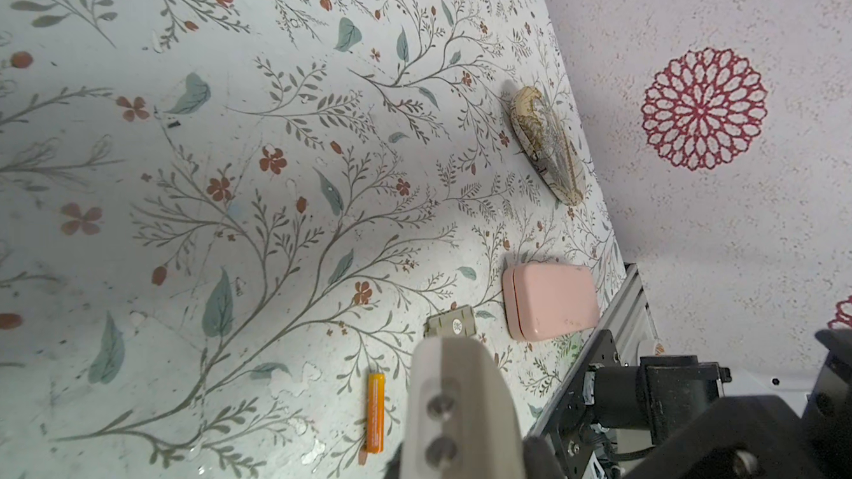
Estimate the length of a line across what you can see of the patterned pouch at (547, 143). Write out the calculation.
Physical size: about 15.4 cm
Opposite edges: (518, 92), (580, 202)
Size in pixels = sqrt((580 - 518)^2 + (202 - 92)^2) = 126 px
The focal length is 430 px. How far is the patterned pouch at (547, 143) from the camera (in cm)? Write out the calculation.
Depth = focal length * physical size / size in pixels = 430 * 15.4 / 126 = 52.6 cm
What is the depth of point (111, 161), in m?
0.193
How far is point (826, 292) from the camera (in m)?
0.629
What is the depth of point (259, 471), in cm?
21.5
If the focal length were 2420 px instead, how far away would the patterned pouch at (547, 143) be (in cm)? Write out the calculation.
Depth = focal length * physical size / size in pixels = 2420 * 15.4 / 126 = 295.8 cm
